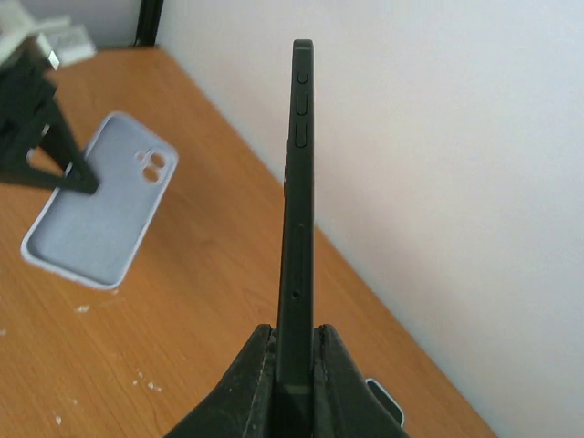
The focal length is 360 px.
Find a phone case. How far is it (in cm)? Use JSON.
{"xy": [84, 237], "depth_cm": 28.8}
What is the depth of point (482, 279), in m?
0.499
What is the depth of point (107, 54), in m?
0.647
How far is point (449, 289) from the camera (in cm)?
53.6
